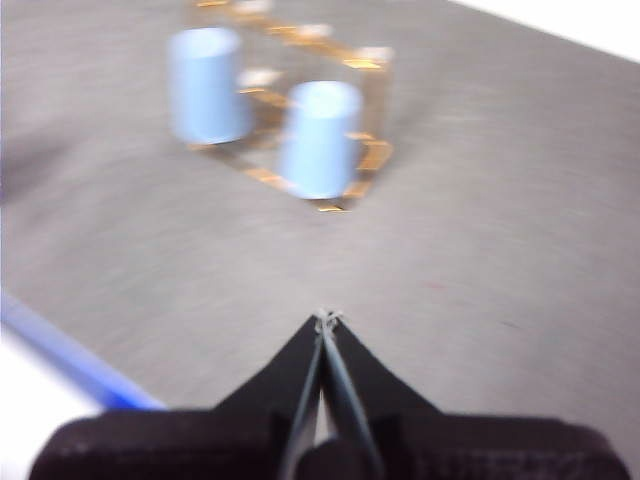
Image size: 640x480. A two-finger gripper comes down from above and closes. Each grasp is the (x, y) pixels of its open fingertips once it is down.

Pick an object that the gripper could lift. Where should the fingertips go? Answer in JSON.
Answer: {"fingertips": [[177, 53], [245, 81]]}

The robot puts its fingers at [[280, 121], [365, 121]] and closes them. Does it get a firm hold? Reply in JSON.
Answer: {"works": true}

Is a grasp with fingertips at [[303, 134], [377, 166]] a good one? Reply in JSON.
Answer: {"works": false, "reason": "finger_hits_object"}

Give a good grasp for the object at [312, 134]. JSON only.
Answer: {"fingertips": [[280, 127], [365, 130]]}

